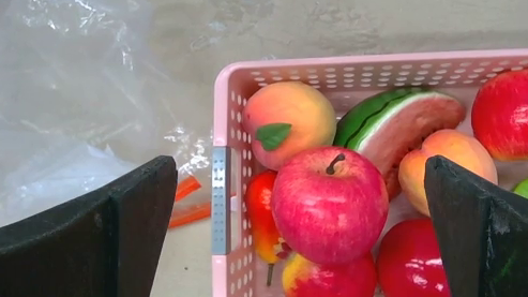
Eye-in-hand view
> Determine the axial distance between the fingertips and the red apple at x=330, y=197. A rough figure will do.
2 inches
> If you want to line up with the red apple at x=330, y=197, is it a left or a right move?
Right
